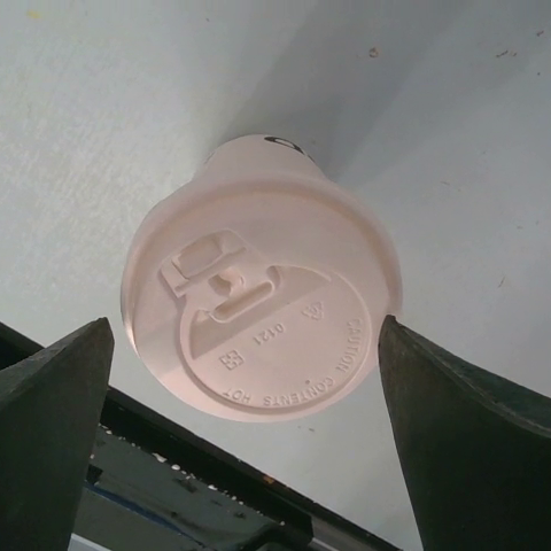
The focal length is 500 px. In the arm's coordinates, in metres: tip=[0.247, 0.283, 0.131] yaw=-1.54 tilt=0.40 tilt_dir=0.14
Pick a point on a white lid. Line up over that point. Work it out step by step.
White lid: at (263, 272)
Where the gripper would land: (243, 328)
Error right in the image ≈ 0.006 m
Error up in the image ≈ 0.019 m
Image right, in the arm's axes = (cos(yaw), sin(yaw)) = (cos(-1.54), sin(-1.54)) = (0.031, -1.000)
Image up, in the arm's axes = (-sin(yaw), cos(yaw)) = (1.000, 0.031)
Move = error right · image right + error up · image up = 0.006 · (0.031, -1.000) + 0.019 · (1.000, 0.031) = (0.019, -0.005) m
Goal = tip + move = (0.247, 0.283) + (0.019, -0.005) = (0.266, 0.278) m
Length of the move = √(0.019² + (-0.005)²) = 0.01965 m
Lined up already (within 0.02 m)? 0.01965 < 0.02, so yes
